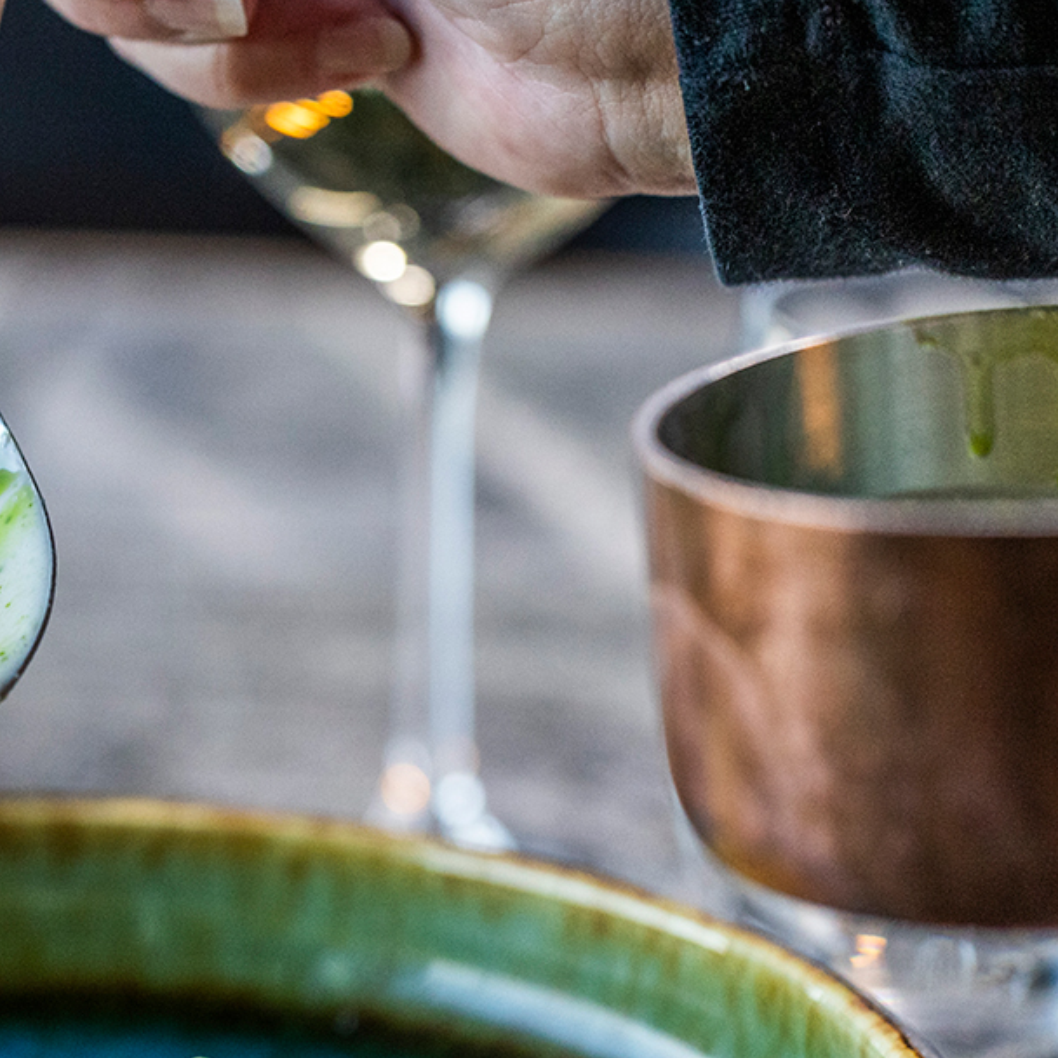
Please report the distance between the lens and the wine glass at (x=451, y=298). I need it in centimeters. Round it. 66cm
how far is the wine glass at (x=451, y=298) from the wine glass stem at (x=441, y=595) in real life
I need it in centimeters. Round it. 6cm
